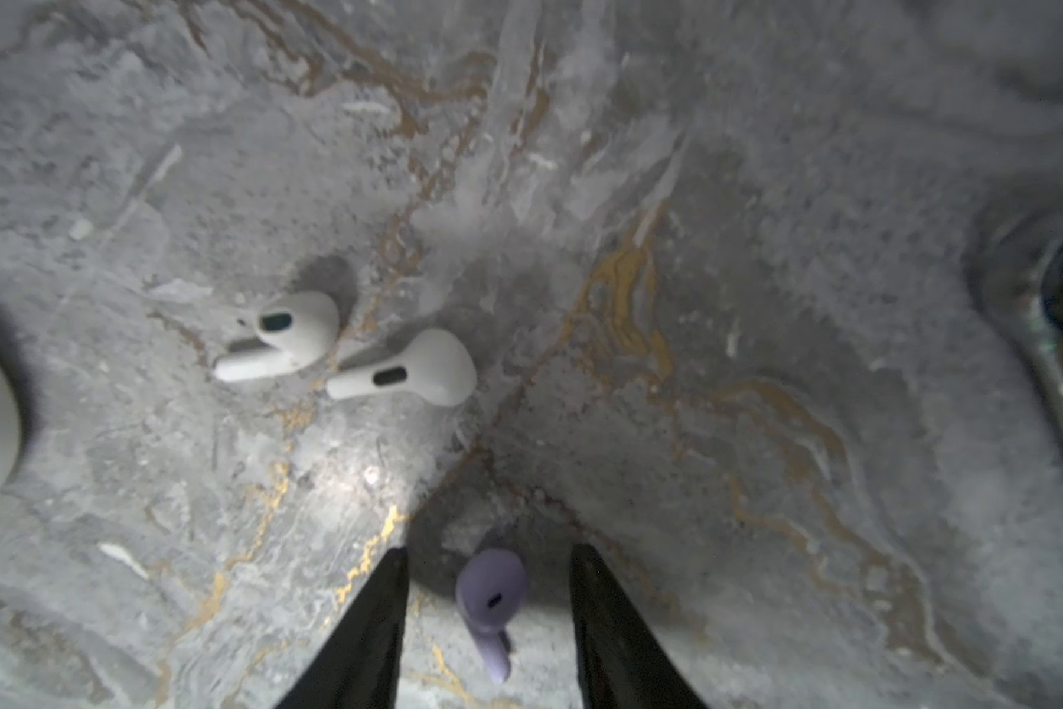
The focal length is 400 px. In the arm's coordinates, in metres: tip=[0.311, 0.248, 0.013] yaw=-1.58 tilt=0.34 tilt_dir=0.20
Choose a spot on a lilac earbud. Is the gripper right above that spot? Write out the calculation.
Lilac earbud: at (491, 589)
Spot straight below the gripper: (484, 570)
Gap right in the image ~ 0.002 m
Gap up in the image ~ -0.002 m
Image right, in the arm's axes = (cos(yaw), sin(yaw)) = (cos(-1.58), sin(-1.58)) = (-0.009, -1.000)
Image up, in the arm's axes = (-sin(yaw), cos(yaw)) = (1.000, -0.009)
Move = gap right * image right + gap up * image up = 0.002 * (-0.009, -1.000) + (-0.002) * (1.000, -0.009) = (-0.002, -0.002) m
Target = tip + move = (0.311, 0.248) + (-0.002, -0.002) = (0.309, 0.246) m
Distance to move = sqrt((-0.002)**2 + (-0.002)**2) = 0.003 m
Lined up (within 0.02 m)? 0.003 < 0.02, so yes
